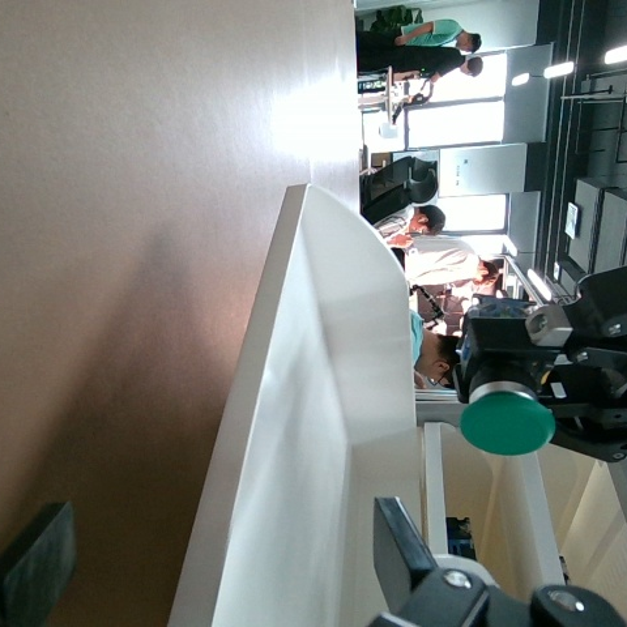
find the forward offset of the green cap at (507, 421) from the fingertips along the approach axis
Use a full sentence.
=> Counting only the direction the gripper points, the green cap at (507, 421) is ahead of the jaw tips by 14.9 cm.
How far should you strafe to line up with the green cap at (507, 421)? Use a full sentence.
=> Measured sideways from the fingers, the position of the green cap at (507, 421) is 16.5 cm right.
